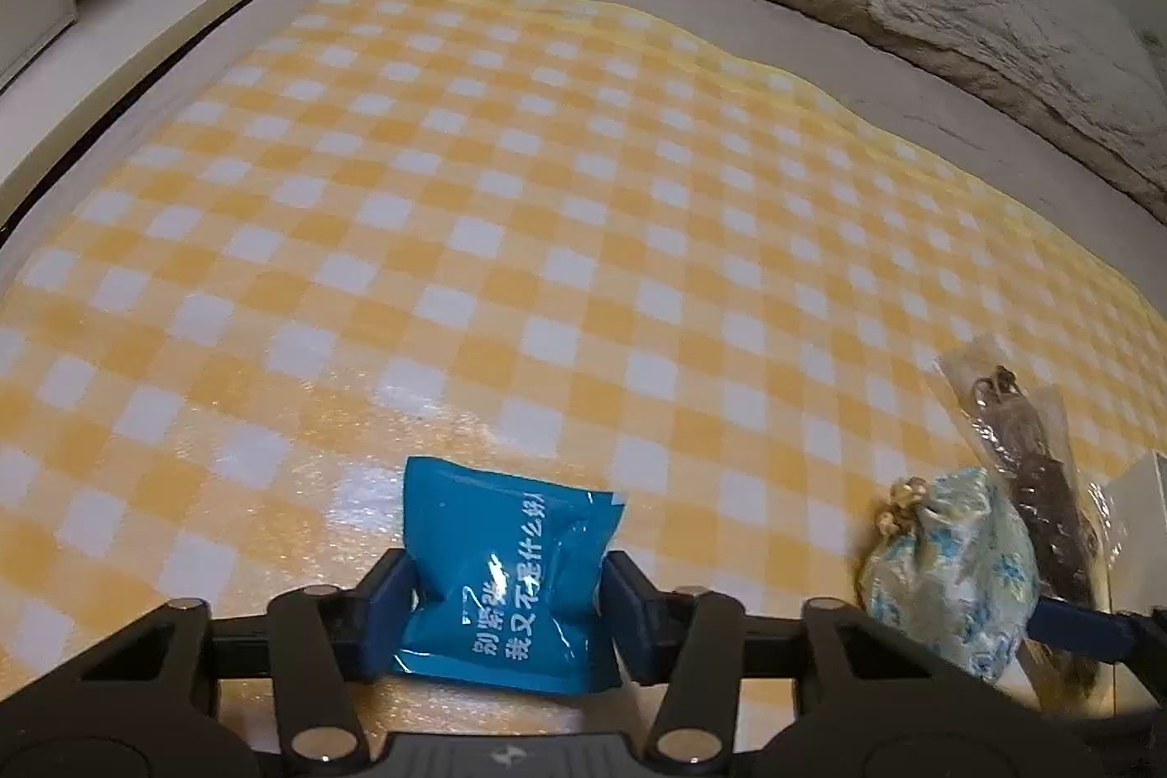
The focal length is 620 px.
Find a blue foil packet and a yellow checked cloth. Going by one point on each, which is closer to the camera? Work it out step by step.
Blue foil packet: at (506, 554), depth ~ 14.8 cm
Yellow checked cloth: at (473, 218), depth ~ 24.8 cm
Compare the depths: 14.8 < 24.8
Closer: blue foil packet
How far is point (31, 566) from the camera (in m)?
0.14
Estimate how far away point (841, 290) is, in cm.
28.2
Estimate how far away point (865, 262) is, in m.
0.30
